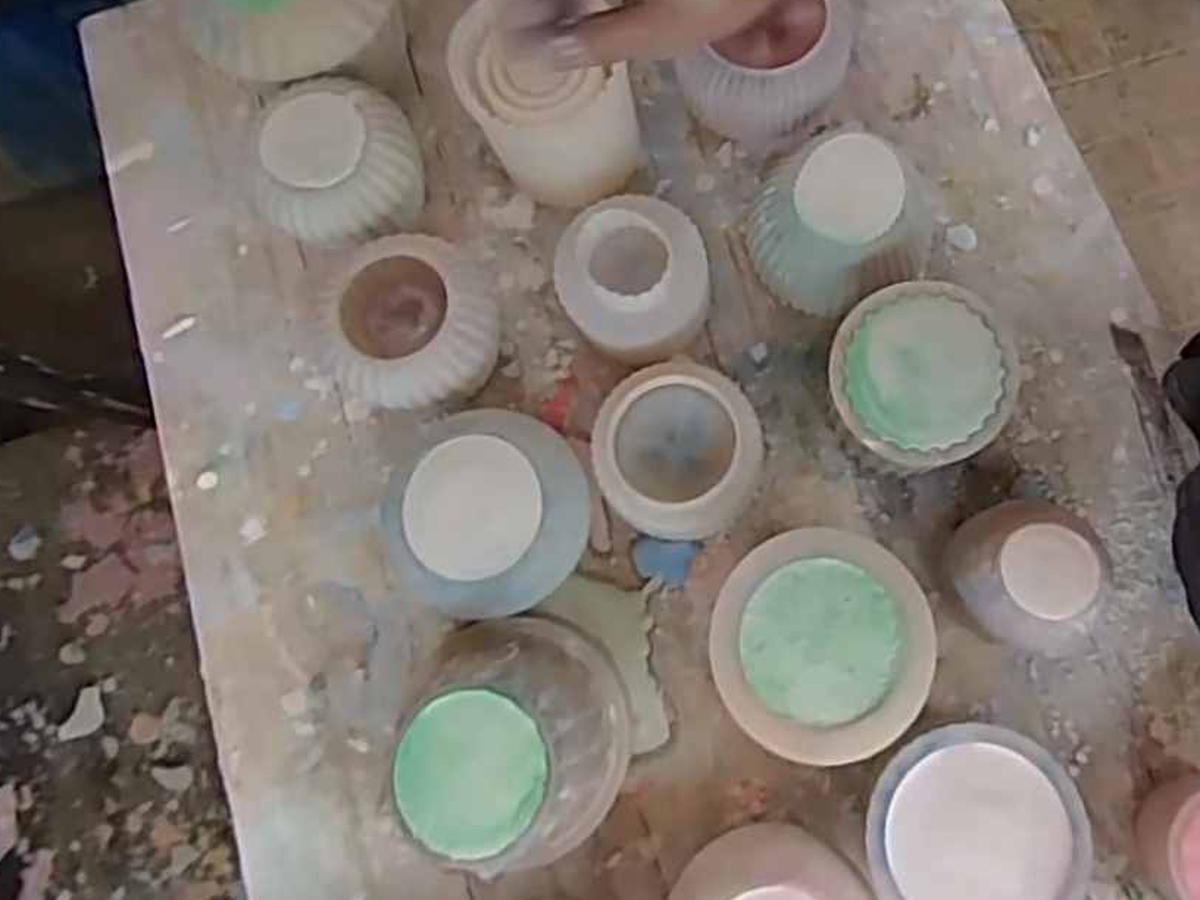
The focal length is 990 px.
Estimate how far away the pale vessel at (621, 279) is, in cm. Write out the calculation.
Edge pixels: (633, 194), (633, 366)
Real span ~ 9.9 cm
Span in pixels = 366 - 194 = 172 px
Distance from the camera = focal length * real span / span in pixels = 990 * 9.9 / 172 = 57.0 cm
